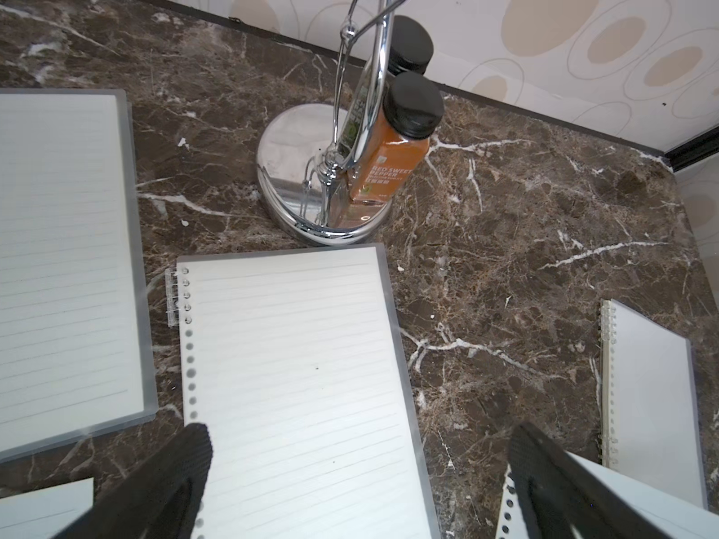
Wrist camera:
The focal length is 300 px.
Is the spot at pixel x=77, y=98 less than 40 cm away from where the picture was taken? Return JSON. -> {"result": true}
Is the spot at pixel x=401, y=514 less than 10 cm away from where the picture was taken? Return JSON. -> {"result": false}
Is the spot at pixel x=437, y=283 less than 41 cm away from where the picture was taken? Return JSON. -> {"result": true}
